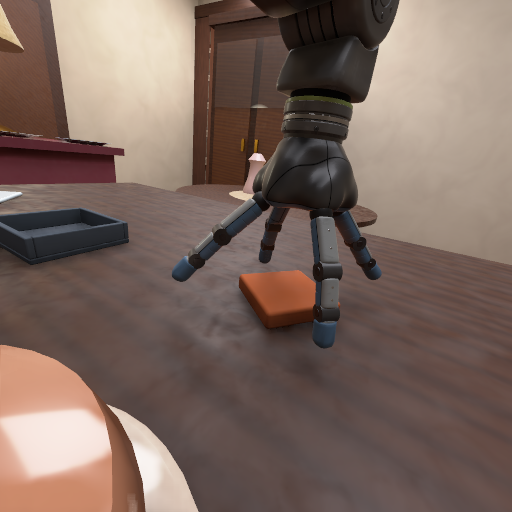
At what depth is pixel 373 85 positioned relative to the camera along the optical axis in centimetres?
271.1

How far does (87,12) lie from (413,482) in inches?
150.33

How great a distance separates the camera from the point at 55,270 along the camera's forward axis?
312 mm

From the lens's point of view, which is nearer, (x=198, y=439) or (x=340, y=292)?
(x=198, y=439)

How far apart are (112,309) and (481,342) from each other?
388 millimetres

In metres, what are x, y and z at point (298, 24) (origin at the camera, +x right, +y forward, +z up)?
(0.033, 0.197, 0.182)

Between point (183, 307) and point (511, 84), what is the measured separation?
3425 mm

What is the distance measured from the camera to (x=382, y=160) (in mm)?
2848

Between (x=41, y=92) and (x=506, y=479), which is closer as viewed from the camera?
(x=506, y=479)

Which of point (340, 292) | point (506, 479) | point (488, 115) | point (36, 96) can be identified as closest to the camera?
point (506, 479)

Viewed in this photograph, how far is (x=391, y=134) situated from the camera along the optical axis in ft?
9.002

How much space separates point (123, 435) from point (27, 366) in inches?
1.65

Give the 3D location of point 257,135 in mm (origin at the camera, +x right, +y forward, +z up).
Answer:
(15, 2493, 1199)

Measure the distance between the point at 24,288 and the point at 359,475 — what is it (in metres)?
0.343

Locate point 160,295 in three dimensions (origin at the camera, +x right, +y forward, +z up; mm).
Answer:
(-109, 285, -45)

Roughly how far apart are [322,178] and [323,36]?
0.107 meters

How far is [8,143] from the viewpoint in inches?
41.37

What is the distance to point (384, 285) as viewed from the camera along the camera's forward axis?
14.92 inches

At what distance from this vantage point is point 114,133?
296.3cm

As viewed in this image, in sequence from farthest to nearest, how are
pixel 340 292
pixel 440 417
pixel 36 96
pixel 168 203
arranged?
pixel 36 96 → pixel 168 203 → pixel 340 292 → pixel 440 417

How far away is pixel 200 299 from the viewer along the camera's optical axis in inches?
11.28

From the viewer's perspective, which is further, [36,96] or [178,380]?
[36,96]

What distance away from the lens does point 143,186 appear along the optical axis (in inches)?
41.14
